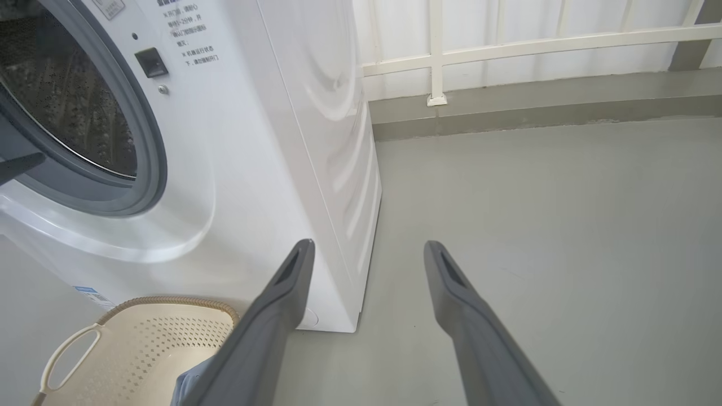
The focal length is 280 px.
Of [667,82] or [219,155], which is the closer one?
[219,155]

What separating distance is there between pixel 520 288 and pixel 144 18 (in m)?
0.603

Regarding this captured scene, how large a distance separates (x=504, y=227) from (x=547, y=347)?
0.843 feet

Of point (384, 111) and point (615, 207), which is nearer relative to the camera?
point (615, 207)

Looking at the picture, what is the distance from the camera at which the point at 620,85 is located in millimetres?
879

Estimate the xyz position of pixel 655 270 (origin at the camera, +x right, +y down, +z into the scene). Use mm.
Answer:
(502, 118, 455)

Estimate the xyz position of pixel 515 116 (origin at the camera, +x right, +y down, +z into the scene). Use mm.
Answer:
(498, -275, 895)

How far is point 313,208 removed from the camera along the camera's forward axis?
0.317 m

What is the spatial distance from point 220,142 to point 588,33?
111.5cm

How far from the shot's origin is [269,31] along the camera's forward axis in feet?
0.773

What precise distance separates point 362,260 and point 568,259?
381 millimetres

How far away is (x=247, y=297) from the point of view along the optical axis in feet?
1.401

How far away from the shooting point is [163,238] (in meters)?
0.393

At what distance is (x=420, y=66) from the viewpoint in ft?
3.111

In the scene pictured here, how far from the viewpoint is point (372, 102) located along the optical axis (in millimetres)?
1131

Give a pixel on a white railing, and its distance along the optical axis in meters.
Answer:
(507, 45), 0.886 meters

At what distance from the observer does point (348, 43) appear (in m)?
0.474

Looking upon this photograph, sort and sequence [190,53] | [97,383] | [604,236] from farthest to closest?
1. [604,236]
2. [97,383]
3. [190,53]
